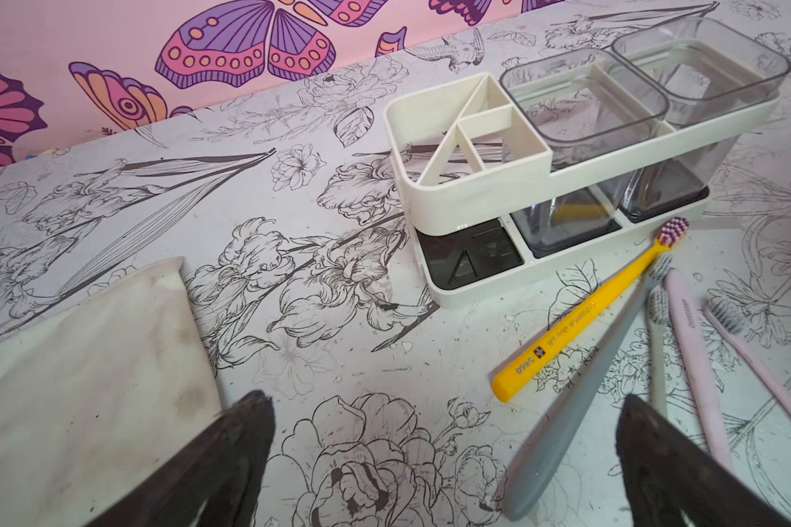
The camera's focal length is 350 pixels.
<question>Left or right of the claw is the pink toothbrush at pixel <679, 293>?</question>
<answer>Easy: right.</answer>
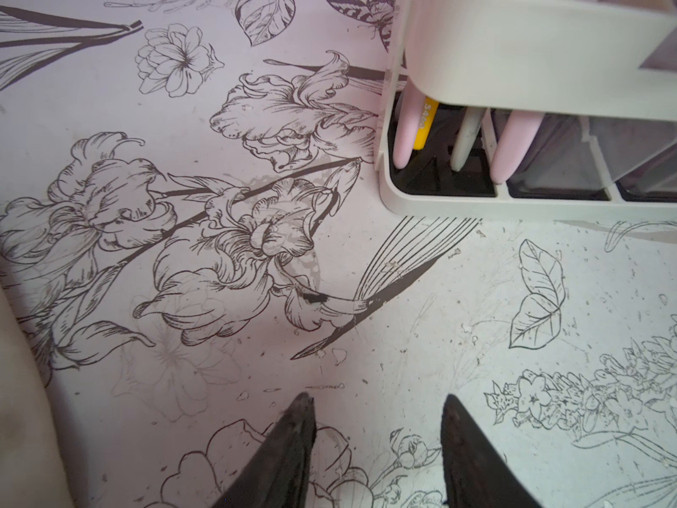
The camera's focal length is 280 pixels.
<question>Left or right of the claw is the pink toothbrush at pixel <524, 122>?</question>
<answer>Easy: right.</answer>
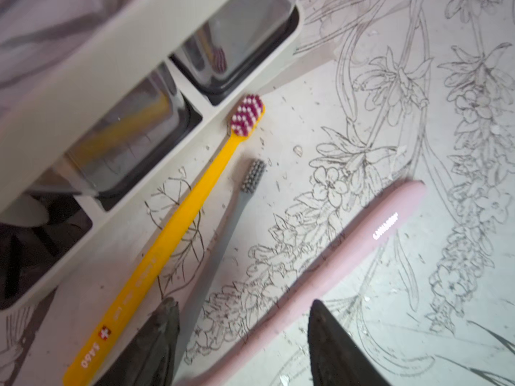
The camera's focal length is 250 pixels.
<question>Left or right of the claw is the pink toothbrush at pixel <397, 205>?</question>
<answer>Easy: right.</answer>
